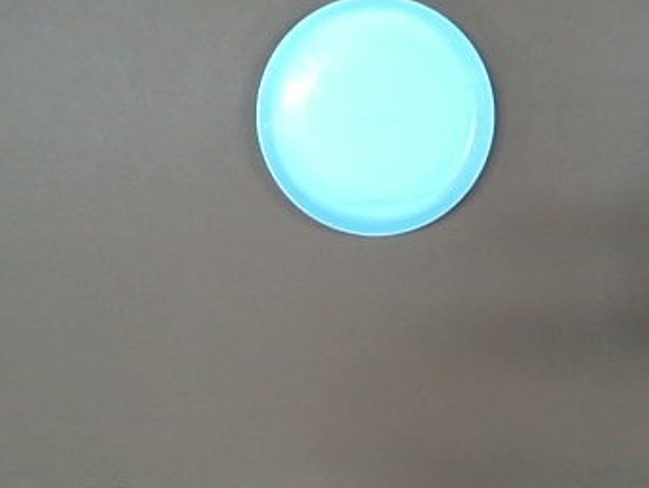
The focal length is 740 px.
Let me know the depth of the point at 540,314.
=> 61.3 cm or so.
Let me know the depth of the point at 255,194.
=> 61.9 cm or so.
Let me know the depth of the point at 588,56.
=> 57.8 cm or so.
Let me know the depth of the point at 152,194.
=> 62.7 cm or so.
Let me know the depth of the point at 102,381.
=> 65.5 cm or so.
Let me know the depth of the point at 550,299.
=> 61.1 cm or so.
